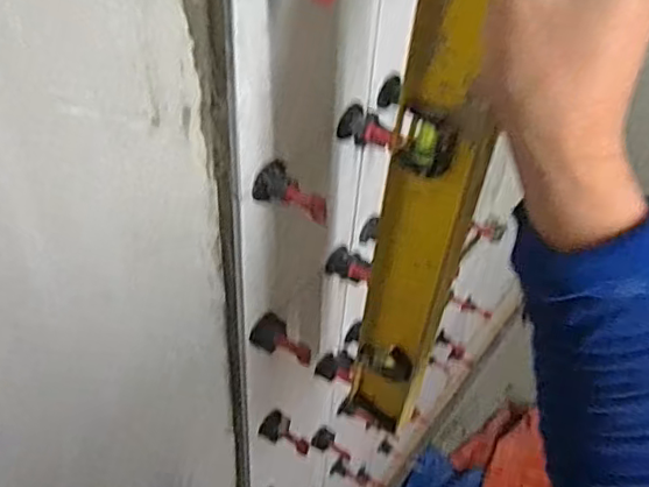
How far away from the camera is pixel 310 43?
431 mm

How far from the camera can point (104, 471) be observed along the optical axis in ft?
1.639

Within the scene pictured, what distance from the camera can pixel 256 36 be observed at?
1.245 feet

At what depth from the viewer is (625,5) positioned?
25.1 centimetres

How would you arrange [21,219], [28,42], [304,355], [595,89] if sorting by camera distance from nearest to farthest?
1. [595,89]
2. [28,42]
3. [21,219]
4. [304,355]

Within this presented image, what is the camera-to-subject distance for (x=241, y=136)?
414 millimetres

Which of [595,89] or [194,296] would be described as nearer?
[595,89]

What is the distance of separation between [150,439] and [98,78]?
0.317 meters

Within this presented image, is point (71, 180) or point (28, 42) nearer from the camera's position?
point (28, 42)

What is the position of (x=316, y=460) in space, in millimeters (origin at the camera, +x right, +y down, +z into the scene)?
(-11, 286, 893)

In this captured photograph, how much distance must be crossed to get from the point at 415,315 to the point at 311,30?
7.98 inches

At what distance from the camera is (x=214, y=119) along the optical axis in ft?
1.363

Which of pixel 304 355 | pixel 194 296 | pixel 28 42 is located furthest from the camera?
pixel 304 355

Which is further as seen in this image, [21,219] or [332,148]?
[332,148]

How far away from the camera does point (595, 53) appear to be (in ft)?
0.838

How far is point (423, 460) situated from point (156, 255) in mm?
1390

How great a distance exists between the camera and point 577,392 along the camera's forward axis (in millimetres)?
310

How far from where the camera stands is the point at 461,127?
1.196 feet

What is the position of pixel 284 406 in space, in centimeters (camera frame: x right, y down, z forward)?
(-3.9, 16.1, 67.1)

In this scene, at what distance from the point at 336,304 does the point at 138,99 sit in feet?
1.168

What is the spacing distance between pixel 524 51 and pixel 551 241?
0.269ft

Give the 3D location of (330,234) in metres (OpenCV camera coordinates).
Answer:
(0.005, -0.008, 0.592)

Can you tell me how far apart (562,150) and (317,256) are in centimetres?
34.4
